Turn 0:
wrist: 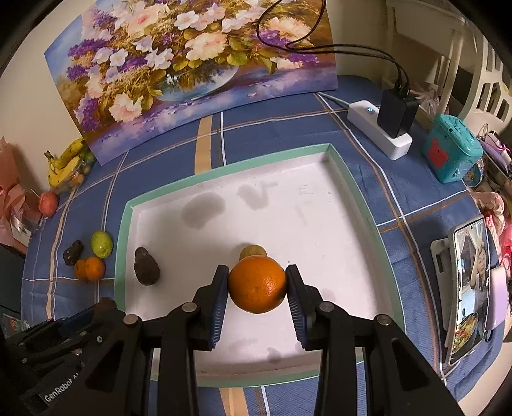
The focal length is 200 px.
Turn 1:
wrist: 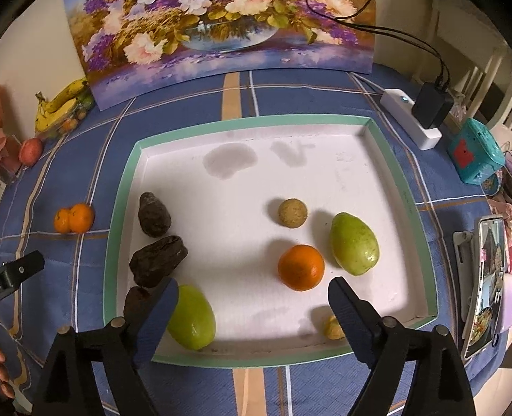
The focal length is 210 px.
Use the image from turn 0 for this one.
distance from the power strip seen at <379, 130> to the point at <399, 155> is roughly 4.8 cm
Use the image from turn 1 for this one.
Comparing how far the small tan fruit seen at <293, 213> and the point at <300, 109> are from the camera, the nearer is the small tan fruit seen at <293, 213>.
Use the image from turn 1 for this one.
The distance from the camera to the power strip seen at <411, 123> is 22.9 cm.
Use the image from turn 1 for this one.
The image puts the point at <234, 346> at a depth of 14.2 cm.
